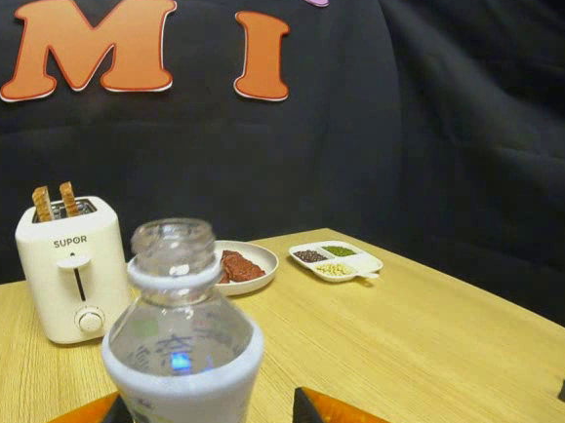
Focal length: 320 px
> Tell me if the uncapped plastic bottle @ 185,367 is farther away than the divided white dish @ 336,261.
no
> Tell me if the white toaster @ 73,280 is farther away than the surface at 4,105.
no
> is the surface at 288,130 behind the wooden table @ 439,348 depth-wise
yes
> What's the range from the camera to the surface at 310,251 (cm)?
Depth: 58.8 cm.
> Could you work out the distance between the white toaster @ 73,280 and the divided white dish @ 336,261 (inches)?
approx 16.6 in
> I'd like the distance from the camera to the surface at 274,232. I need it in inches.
30.5 in.
